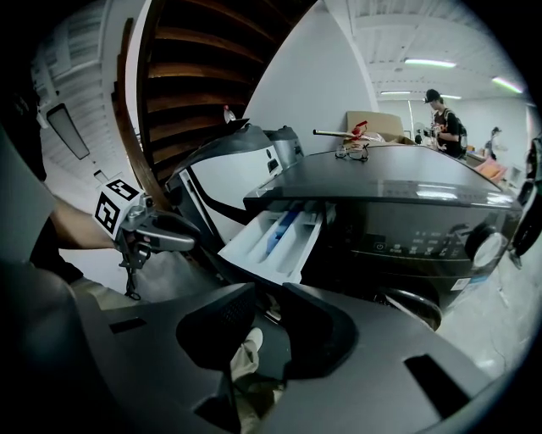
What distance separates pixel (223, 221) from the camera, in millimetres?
Roughly 634 mm
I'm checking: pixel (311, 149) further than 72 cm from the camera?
Yes
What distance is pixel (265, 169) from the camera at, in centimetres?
Roughly 60.0 cm
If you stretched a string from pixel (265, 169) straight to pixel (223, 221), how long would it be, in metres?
Roughly 0.332 m
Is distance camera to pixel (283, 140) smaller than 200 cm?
Yes
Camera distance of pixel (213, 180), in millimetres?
Roughly 531 mm
